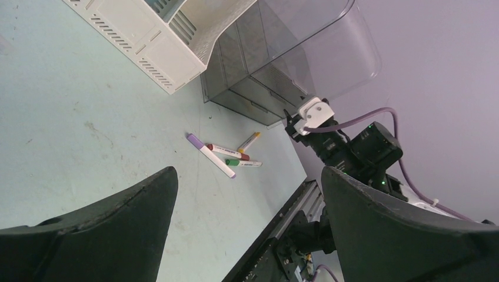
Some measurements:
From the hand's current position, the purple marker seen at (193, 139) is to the left.
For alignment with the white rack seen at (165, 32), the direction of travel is left.
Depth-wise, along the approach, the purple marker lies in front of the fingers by 19.9 centimeters.
